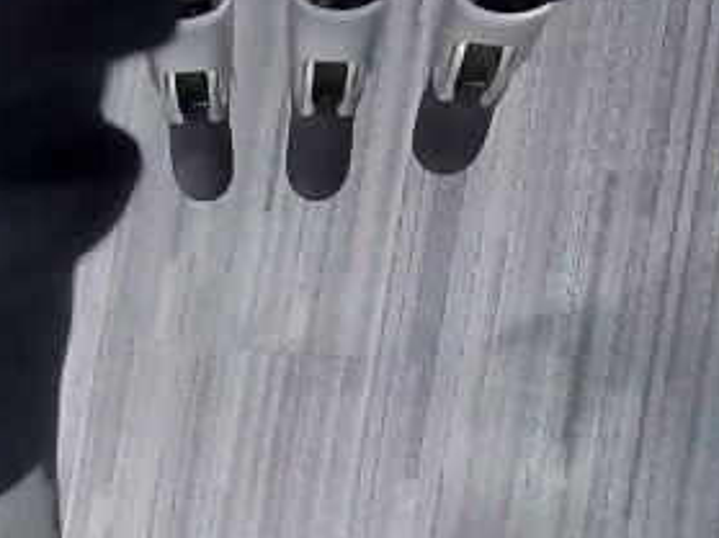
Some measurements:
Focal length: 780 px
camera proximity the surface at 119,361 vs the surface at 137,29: surface at 137,29
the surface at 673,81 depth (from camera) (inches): 26.9
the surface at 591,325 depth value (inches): 25.9
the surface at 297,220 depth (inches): 32.2
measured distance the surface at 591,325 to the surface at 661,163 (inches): 5.1
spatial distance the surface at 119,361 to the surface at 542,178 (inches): 19.5
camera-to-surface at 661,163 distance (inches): 26.3
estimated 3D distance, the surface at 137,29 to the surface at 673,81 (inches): 26.8
